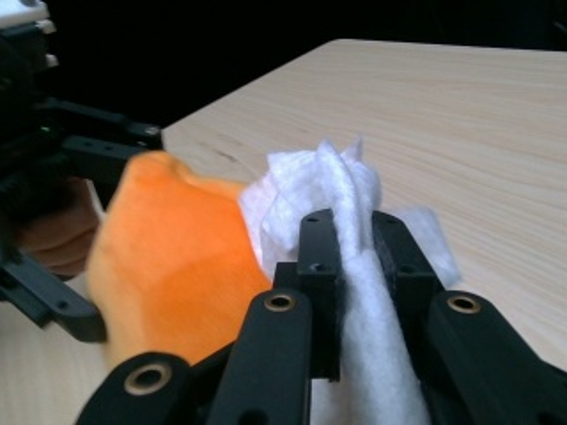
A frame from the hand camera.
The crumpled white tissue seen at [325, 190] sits 110mm from the camera.
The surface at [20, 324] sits 320mm from the camera.
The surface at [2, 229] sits 159mm from the camera.
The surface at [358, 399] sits 66mm from the camera.
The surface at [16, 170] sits 185mm from the camera.
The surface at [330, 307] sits 73mm from the camera.
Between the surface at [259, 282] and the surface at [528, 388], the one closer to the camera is the surface at [528, 388].
